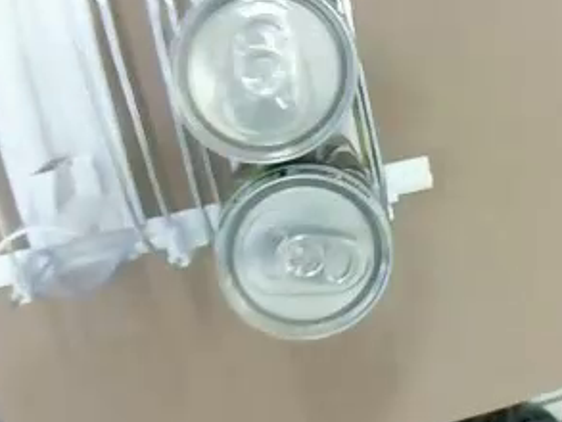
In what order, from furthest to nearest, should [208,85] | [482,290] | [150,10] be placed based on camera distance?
1. [482,290]
2. [150,10]
3. [208,85]

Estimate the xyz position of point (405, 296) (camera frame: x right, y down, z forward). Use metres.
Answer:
(0.068, 0.047, 0.374)

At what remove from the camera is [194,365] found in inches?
15.19

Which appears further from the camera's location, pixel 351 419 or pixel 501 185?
pixel 351 419

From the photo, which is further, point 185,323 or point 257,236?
point 185,323

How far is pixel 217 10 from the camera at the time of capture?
19.5cm

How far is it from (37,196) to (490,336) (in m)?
0.255

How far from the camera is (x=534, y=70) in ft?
1.114

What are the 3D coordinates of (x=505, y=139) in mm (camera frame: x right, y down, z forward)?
(117, -39, 350)

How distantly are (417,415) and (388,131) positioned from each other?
17.1 centimetres

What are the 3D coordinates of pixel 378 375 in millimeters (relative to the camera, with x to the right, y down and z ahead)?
(55, 94, 387)

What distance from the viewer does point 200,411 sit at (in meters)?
0.394

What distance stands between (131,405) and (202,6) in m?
0.271

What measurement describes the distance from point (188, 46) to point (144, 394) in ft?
0.830

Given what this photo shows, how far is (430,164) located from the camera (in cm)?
35.3

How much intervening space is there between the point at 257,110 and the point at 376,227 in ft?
0.166

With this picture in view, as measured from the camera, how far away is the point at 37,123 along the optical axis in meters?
0.344

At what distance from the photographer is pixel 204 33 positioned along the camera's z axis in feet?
0.646

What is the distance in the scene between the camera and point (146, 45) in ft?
1.102

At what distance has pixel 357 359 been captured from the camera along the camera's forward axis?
0.384 metres

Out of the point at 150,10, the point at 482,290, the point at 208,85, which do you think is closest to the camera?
the point at 208,85

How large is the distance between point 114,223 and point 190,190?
0.143 feet
